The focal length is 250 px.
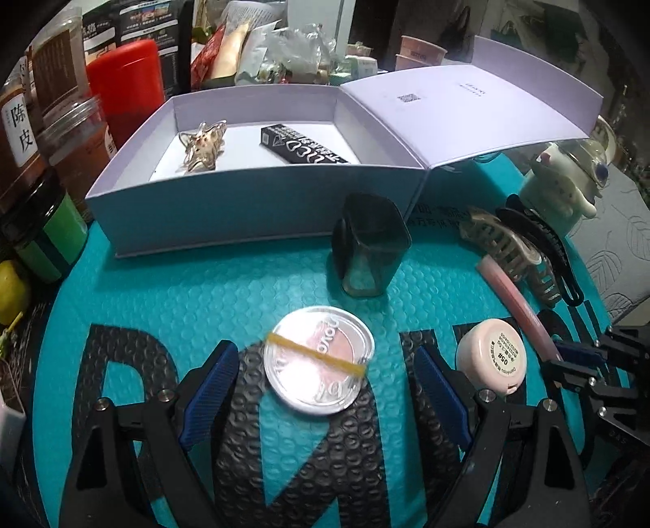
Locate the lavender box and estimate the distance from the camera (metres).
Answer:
(252, 211), 0.142 metres

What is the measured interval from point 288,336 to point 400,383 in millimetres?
64

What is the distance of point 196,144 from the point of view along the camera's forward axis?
0.598ft

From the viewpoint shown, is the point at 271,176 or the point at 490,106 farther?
the point at 490,106

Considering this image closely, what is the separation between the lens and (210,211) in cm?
13.3

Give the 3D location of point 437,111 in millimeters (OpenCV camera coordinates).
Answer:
(100, -144, 168)

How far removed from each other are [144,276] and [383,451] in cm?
17.5

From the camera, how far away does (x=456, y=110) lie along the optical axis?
0.16 metres

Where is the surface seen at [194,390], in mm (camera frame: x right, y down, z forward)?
(-46, 41, 73)

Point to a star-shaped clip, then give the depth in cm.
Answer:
(202,148), 18.3 cm

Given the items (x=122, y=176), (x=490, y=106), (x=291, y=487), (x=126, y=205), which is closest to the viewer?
(x=291, y=487)

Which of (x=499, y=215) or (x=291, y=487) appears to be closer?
(x=291, y=487)

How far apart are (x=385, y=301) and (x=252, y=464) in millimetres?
117

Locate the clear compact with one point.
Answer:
(319, 359)

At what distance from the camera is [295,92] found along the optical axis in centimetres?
25.6

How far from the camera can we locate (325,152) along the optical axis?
204mm

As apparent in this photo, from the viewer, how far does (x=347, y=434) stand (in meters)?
0.10

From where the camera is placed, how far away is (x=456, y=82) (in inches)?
7.62

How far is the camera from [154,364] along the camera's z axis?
0.346 ft

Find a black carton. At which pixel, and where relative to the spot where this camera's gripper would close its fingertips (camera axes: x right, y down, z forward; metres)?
(305, 145), offset (-0.017, -0.154, 0.077)

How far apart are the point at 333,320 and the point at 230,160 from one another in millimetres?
191
